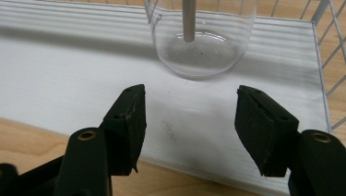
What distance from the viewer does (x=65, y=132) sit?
139 millimetres

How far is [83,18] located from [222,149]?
195 millimetres

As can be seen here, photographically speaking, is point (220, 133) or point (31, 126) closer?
point (220, 133)

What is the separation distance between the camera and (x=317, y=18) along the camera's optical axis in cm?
17.4

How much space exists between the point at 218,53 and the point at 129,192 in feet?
0.35

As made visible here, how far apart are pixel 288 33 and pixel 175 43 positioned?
0.358ft

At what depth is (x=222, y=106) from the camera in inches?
5.39

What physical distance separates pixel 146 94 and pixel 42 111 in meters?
0.08

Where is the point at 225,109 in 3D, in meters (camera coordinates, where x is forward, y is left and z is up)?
(0.136, -0.036, -0.008)

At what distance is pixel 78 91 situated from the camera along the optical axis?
0.16 meters

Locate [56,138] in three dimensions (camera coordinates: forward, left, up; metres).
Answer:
(0.156, 0.090, -0.031)

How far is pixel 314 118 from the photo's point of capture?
0.12 m

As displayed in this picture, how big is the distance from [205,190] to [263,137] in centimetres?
6.5

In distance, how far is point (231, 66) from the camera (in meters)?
0.15

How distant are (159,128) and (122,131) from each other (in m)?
0.06

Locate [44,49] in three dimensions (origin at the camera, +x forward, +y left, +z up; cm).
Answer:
(19.3, 12.4, 4.7)

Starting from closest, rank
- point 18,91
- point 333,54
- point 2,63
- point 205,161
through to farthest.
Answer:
point 205,161 → point 333,54 → point 18,91 → point 2,63

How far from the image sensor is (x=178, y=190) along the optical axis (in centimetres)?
12.6

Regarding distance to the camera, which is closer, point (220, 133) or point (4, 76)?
point (220, 133)

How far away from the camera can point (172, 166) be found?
125 millimetres

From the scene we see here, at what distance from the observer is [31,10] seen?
23.7 centimetres

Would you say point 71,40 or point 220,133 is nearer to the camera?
point 220,133

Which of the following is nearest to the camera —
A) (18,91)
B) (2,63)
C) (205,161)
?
(205,161)
